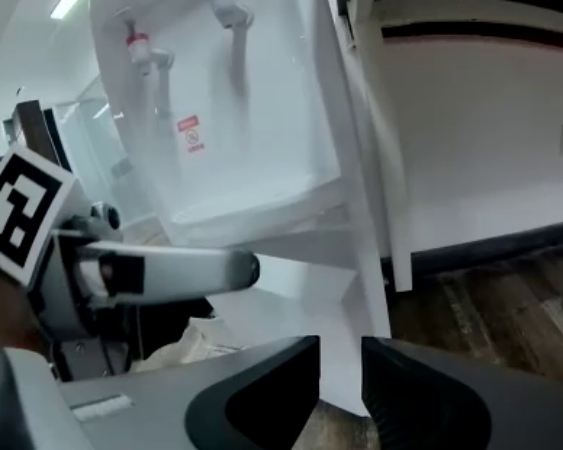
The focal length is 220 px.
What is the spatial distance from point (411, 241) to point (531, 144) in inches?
17.36

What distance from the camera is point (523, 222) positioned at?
1.315 feet

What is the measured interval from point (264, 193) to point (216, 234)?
0.253 ft

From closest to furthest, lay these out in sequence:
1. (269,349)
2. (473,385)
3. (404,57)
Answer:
(473,385) → (269,349) → (404,57)

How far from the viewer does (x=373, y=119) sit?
1.256 ft

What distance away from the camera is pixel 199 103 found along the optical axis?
0.25 meters

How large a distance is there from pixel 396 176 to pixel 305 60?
1.092 feet

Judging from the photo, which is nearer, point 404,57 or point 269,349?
point 269,349

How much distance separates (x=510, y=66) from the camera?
0.26m

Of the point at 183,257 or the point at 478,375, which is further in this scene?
the point at 183,257

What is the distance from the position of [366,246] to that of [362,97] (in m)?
0.31

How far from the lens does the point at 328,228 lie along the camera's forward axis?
0.841 ft

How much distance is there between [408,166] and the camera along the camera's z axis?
45.3 centimetres

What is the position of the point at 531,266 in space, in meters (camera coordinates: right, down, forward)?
(0.738, 0.131, 0.378)

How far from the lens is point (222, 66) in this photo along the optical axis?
0.23 m

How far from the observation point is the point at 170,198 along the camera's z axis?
12.45 inches

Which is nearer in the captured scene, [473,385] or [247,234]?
[473,385]

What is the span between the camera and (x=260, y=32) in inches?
7.76

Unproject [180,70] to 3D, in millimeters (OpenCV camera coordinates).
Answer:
(-133, -185, 239)

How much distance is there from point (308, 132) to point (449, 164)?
16.46 inches

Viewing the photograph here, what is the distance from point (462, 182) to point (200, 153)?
0.57m

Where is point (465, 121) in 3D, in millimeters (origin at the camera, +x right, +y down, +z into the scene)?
(408, -250, 359)

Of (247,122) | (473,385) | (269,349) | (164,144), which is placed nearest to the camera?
(473,385)
